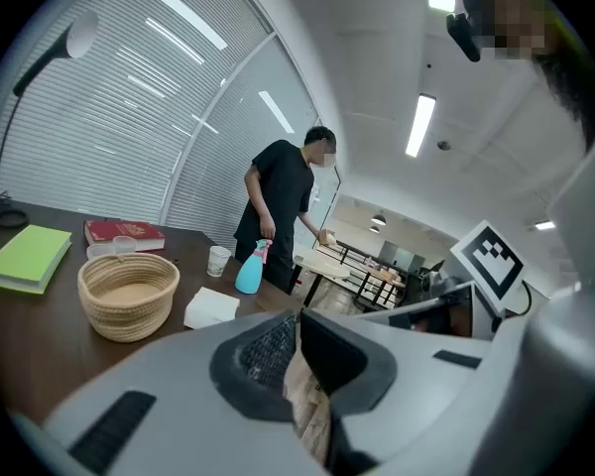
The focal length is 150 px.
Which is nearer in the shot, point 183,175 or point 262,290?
point 262,290

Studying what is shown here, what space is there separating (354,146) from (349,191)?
3.389ft

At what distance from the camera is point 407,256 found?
3.839 metres

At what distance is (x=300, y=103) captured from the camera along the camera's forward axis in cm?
118.2

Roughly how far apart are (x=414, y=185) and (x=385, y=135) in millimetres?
1399

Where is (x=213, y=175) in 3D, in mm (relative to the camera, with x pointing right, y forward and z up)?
(-544, 856, 409)

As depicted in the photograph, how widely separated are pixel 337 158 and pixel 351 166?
1.022m

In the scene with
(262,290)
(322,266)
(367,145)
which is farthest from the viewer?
(367,145)

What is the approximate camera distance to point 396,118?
1.695m

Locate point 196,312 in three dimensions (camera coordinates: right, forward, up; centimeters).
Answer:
(-19.0, 23.5, -14.2)

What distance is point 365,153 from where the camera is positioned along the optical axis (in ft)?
9.866

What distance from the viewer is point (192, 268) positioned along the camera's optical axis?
44.6cm

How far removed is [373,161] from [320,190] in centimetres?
181.5

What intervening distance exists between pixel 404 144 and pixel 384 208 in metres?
1.417

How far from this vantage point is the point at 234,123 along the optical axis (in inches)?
31.55

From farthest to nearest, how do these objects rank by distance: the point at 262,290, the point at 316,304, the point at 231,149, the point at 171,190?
the point at 316,304, the point at 231,149, the point at 171,190, the point at 262,290

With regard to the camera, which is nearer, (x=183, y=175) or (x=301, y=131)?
(x=183, y=175)

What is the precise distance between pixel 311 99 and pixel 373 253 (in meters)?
4.060

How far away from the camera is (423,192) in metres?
2.719

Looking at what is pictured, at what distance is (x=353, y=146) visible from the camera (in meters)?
2.849

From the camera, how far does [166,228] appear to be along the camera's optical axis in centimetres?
64.3

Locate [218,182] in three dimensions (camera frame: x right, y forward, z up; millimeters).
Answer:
(-532, 910, 372)

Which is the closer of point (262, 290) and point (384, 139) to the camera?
point (262, 290)
